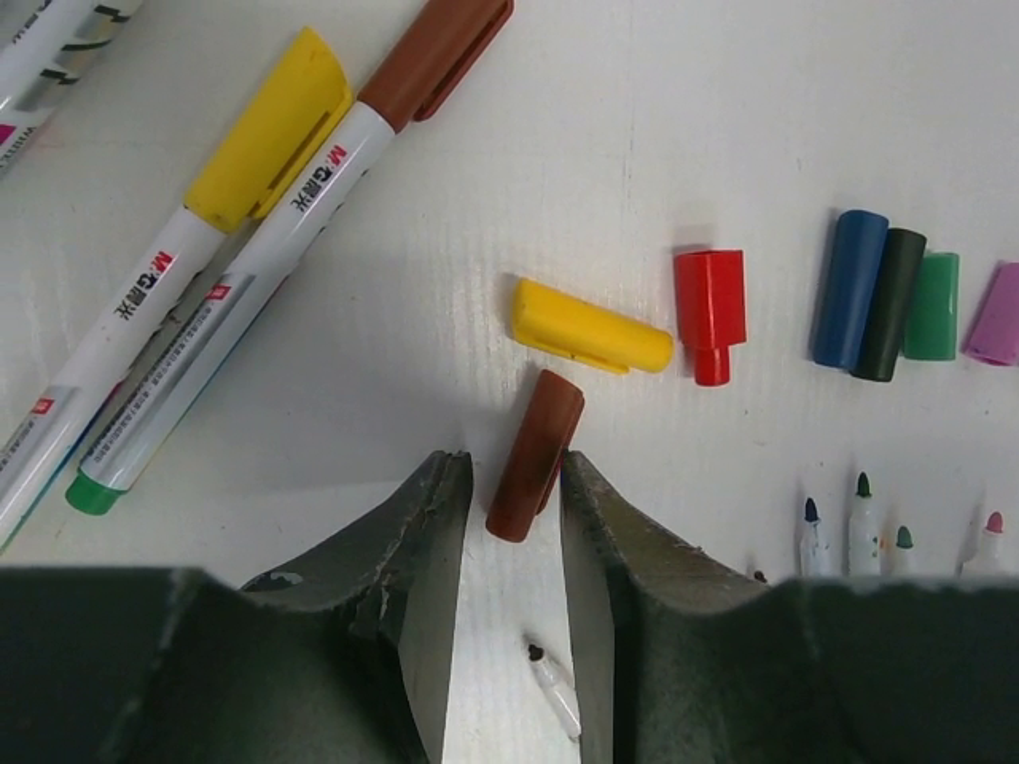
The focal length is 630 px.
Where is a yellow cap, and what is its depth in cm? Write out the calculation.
Location: (306, 96)
Edges: (212, 224), (334, 57)
Size in pixels = sqrt((334 - 212)^2 + (224 - 57)^2) = 207 px
Actual size ≈ 4.0 cm
Distance from the camera = focal length * actual size / size in pixels = 630 * 4.0 / 207 = 12.2 cm
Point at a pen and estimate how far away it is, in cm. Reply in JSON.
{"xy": [451, 32], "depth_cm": 12.5}
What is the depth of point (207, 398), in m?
0.13
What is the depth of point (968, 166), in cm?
17.8
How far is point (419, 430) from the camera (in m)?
0.15
